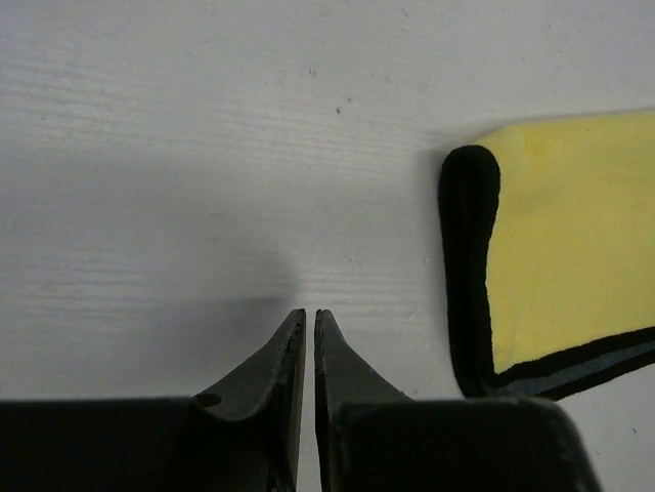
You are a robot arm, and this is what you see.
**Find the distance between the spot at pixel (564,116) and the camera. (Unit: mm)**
Depth: 197mm.

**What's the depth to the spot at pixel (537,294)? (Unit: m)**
Depth: 0.206m.

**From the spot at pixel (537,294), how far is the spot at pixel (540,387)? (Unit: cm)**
It's about 5.8cm.

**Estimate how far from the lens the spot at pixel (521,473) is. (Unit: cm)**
Its depth is about 3.0cm.

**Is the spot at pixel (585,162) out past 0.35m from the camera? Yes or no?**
no

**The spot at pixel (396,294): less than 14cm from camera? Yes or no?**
no

